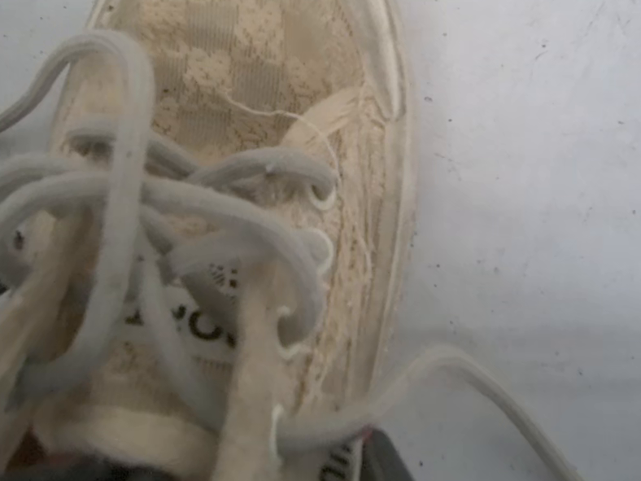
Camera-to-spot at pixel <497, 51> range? approx. 17.9 cm
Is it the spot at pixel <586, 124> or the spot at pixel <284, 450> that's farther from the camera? the spot at pixel <586, 124>
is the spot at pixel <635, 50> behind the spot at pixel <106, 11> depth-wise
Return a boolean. true
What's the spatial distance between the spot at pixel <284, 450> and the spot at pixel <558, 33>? approx. 15.4 cm
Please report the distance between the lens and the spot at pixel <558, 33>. approx. 18.1 cm
